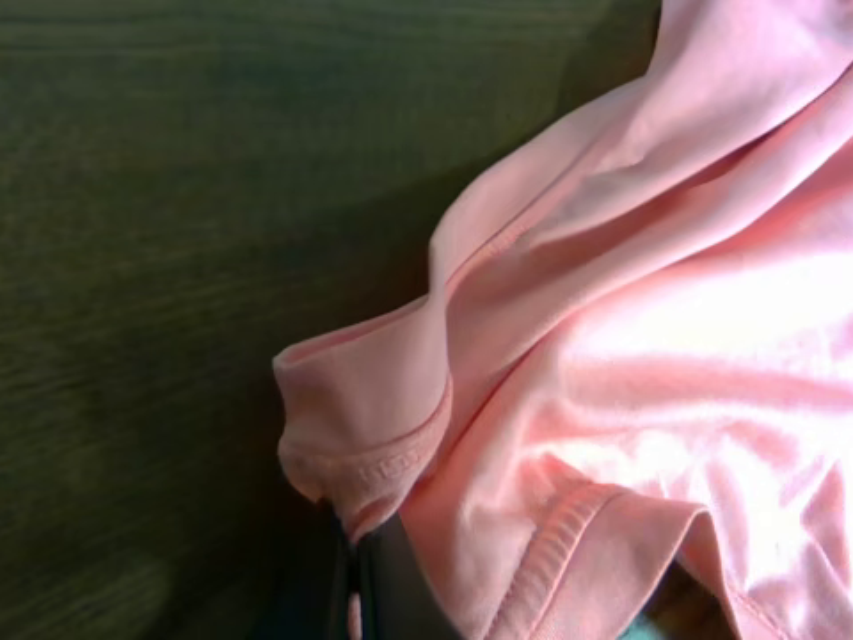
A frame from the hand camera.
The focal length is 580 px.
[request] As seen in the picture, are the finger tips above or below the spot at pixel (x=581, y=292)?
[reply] below
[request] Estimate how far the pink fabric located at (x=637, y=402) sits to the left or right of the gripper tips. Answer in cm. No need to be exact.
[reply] 7cm to the right
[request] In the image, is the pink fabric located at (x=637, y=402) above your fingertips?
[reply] yes
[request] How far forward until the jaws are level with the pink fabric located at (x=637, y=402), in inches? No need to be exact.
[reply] 2in
